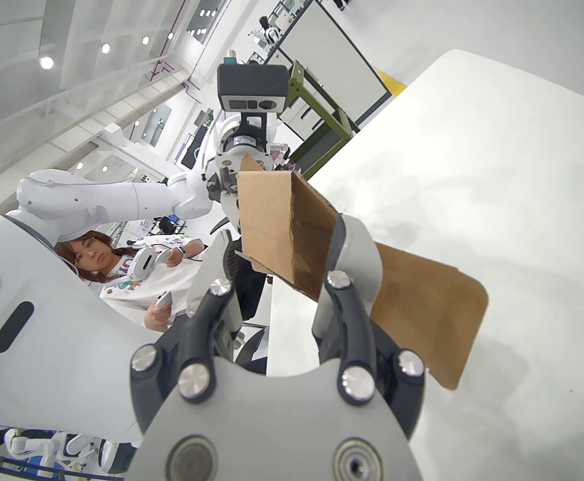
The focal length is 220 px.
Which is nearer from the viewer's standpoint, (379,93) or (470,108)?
(470,108)

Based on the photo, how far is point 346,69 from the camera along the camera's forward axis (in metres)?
1.32

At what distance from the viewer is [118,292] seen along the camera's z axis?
2.869 ft

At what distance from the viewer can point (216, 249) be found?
106 millimetres

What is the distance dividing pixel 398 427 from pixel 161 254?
1115mm

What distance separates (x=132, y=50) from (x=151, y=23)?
0.79 meters

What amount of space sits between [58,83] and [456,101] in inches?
245.11

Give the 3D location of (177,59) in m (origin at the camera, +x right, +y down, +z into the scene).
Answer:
(-3.001, -4.659, 5.755)

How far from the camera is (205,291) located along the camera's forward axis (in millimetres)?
85

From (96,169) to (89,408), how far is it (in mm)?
6386

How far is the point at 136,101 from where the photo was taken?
5389mm

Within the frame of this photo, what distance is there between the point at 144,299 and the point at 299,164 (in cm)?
94.5

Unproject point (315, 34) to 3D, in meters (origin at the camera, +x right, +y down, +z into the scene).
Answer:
(0.175, -1.152, 1.238)

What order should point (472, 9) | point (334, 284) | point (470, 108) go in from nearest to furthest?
point (334, 284)
point (470, 108)
point (472, 9)

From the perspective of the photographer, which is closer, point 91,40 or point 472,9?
point 472,9

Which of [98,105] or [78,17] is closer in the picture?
[78,17]

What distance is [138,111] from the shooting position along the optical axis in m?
5.35

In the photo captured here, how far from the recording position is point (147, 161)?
16.768 feet

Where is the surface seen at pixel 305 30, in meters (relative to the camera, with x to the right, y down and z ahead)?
(0.118, -1.169, 1.231)

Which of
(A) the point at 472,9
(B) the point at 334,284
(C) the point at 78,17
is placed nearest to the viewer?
(B) the point at 334,284

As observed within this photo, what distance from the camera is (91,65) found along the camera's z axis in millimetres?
4145

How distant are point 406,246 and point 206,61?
7.09 metres

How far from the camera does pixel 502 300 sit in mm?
197
